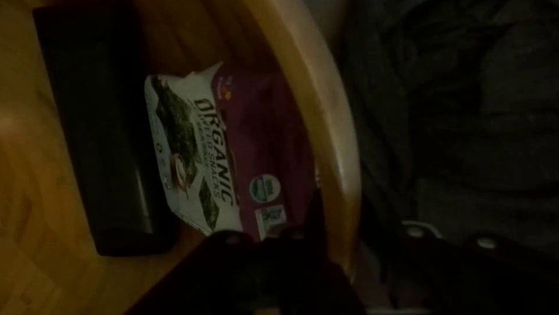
[INFO] the spot at (504, 188) z distance from camera: 72.4 cm
[INFO] the spot at (368, 96) camera distance: 71.8 cm
[INFO] the spot at (543, 114) camera range: 67.9 cm
[INFO] the spot at (500, 184) camera range: 72.4 cm
[INFO] the spot at (537, 92) depth estimate: 66.9 cm
[INFO] the spot at (425, 19) camera distance: 73.1 cm
